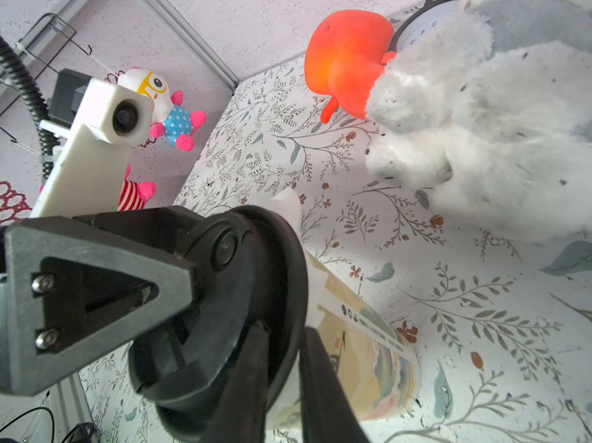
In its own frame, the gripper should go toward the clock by 0.189 m right and 0.111 m up.
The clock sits 0.348 m from the camera.
